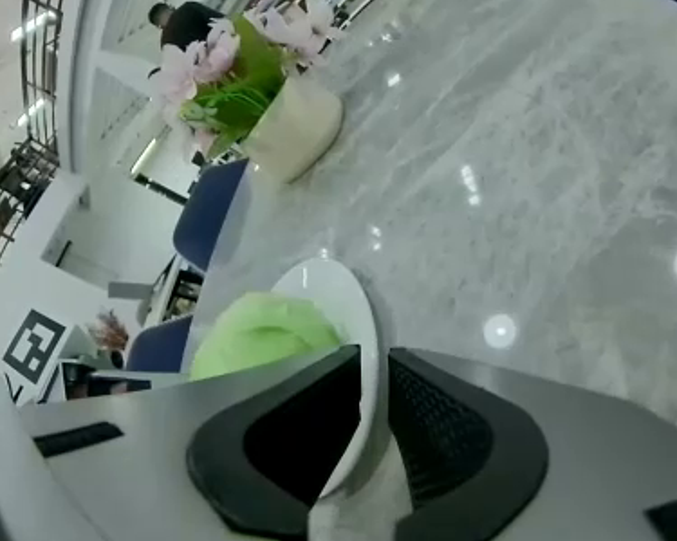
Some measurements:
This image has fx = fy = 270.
**which of point (378, 166) and point (609, 154) does the camera see from farther away**
point (378, 166)

**What distance separates point (589, 161) from the camera, in centimeters? Just the number.**
7.8

**How far off is point (206, 215) from whoever took this picture, in centimeters? Just the number.**
66.6

